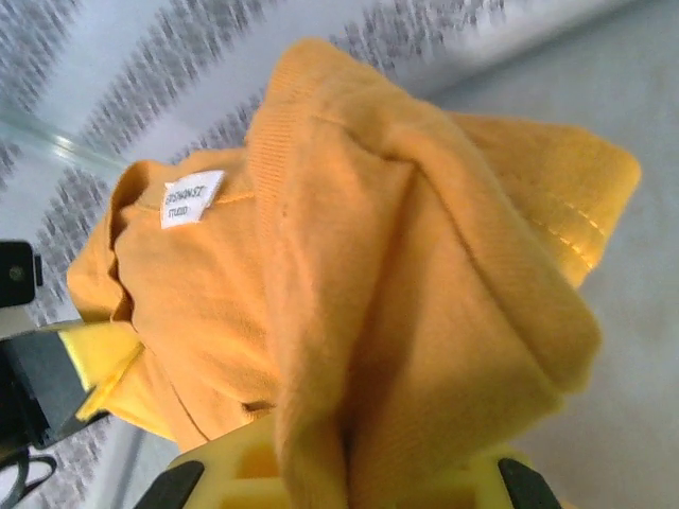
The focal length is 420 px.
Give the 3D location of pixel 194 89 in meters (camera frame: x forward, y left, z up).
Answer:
(0.533, 0.186, 0.218)

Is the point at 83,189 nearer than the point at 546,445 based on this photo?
No

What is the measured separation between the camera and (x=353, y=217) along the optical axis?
83 millimetres

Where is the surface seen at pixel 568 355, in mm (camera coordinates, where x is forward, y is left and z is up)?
(68, -38, -16)

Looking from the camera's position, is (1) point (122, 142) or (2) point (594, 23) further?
(1) point (122, 142)

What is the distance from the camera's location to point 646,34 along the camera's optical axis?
291 mm

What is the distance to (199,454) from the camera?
0.229 feet

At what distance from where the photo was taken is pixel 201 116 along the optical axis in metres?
0.585

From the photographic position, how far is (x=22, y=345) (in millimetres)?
220

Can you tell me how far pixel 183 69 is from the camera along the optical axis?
0.501 metres

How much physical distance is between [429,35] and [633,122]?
201 millimetres

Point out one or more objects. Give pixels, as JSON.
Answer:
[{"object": "small white neck label", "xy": [191, 198]}]

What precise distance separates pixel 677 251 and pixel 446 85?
27.2 cm

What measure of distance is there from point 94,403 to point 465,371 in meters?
0.232

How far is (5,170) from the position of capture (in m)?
0.657

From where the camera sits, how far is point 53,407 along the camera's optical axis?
219 mm

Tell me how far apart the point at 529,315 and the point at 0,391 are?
0.268m

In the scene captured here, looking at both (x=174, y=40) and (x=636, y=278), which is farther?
(x=174, y=40)
